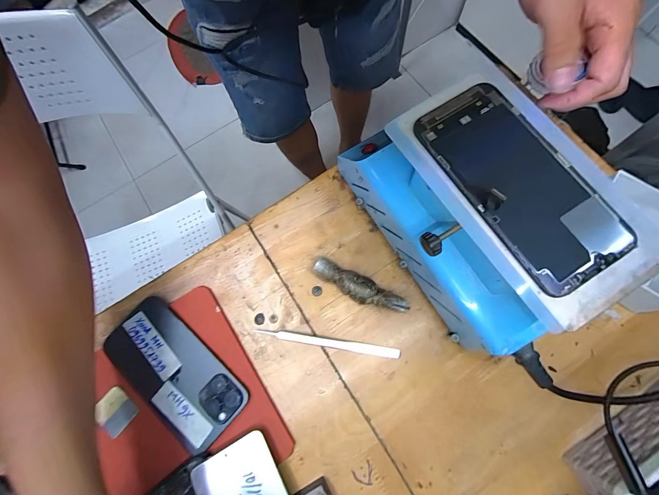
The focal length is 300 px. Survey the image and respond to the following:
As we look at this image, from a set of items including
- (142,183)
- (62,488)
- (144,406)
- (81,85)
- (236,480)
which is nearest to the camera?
(62,488)

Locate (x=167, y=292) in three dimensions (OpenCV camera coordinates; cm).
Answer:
(-18.6, 5.2, 34.2)

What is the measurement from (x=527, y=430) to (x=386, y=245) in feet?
0.744

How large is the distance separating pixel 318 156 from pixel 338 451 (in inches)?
31.57

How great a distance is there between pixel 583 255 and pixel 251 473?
0.322m

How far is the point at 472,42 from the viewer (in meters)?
1.252

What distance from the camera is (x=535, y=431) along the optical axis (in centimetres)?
28.7

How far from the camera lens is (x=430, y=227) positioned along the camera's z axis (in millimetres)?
267

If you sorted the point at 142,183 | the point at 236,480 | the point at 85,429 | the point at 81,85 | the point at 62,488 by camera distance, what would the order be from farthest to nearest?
the point at 142,183
the point at 81,85
the point at 236,480
the point at 85,429
the point at 62,488

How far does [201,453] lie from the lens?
0.283 metres

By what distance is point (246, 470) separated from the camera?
10.73 inches

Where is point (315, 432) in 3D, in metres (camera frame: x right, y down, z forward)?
(-0.014, 0.186, 0.300)

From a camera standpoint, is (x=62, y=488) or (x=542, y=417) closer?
(x=62, y=488)

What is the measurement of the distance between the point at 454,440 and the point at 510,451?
0.172 feet

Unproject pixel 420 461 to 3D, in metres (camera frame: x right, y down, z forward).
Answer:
(0.088, 0.206, 0.288)

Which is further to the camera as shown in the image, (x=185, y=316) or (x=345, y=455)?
(x=185, y=316)

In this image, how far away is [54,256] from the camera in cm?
22.8

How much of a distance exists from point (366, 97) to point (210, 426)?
0.859m

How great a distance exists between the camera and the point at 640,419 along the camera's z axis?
265 mm

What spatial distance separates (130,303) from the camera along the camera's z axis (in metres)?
0.346

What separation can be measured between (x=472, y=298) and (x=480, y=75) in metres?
1.405

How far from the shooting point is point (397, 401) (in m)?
0.304

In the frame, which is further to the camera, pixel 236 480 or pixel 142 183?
pixel 142 183
